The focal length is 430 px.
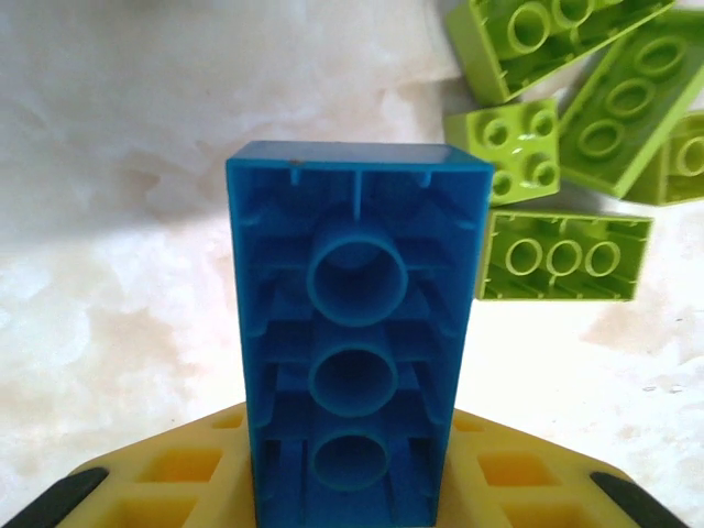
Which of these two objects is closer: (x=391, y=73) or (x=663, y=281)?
(x=391, y=73)

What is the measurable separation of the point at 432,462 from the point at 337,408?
20 mm

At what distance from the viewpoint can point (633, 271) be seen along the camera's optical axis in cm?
15.9

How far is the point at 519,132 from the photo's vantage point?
0.139 meters

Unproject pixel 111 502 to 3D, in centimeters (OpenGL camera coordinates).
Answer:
(-3.1, -3.1, -5.7)

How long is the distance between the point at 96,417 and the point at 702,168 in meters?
0.239

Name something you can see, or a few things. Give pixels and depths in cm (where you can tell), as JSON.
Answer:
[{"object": "blue lego", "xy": [352, 352]}, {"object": "lime green legos", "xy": [572, 110], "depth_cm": 15.6}]

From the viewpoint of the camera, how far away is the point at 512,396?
0.191m

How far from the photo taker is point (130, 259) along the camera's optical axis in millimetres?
147

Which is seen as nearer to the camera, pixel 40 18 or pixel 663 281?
pixel 40 18

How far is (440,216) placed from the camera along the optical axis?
64 mm

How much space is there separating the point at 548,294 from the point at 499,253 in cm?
2.4

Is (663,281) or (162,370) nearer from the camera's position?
(162,370)

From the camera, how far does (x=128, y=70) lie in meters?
0.132

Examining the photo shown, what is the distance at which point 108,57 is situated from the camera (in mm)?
130

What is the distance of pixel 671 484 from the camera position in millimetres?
226

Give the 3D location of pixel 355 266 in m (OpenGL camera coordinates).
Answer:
(0.002, 0.000, -0.069)
